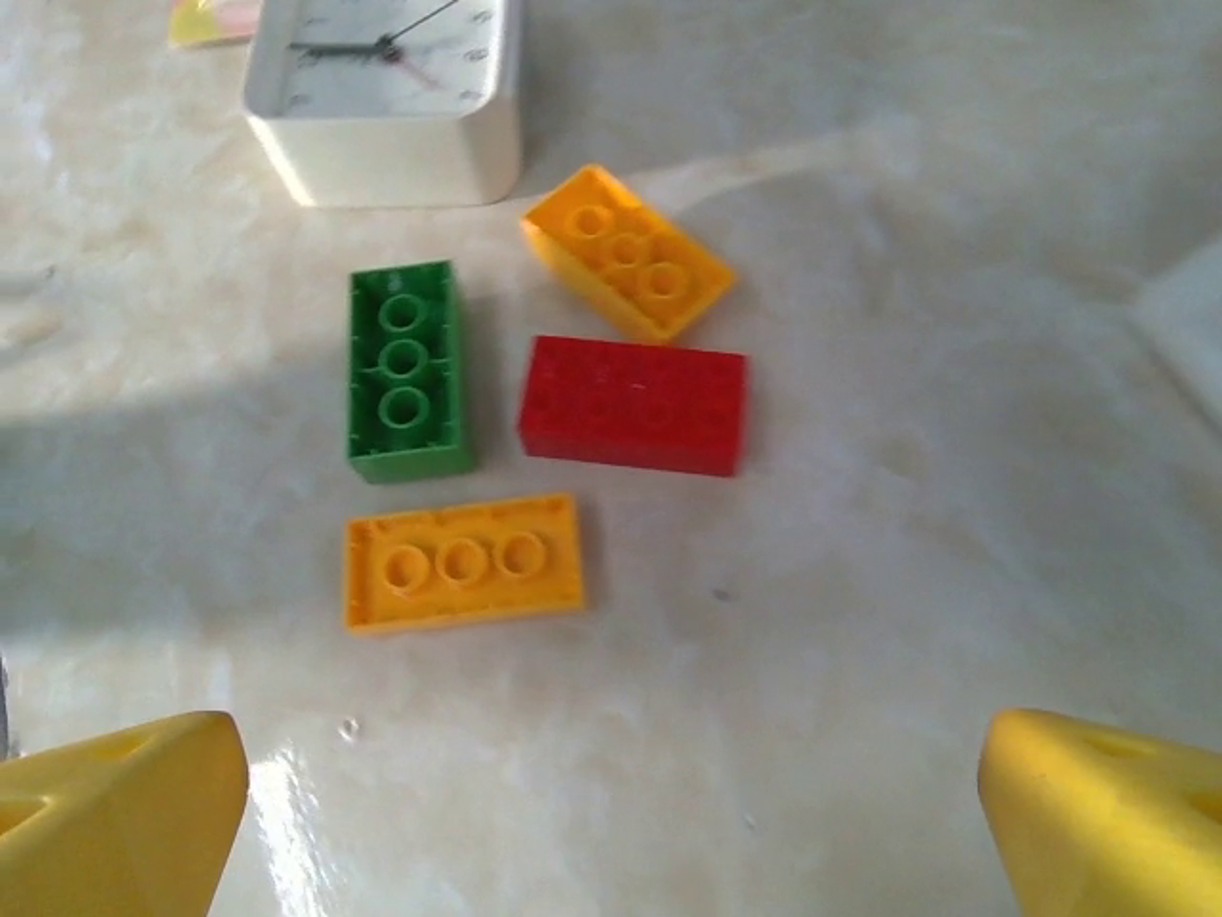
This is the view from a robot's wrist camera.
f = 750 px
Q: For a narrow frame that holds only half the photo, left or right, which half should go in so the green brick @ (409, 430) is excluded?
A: right
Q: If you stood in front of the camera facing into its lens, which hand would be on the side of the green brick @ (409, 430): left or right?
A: right
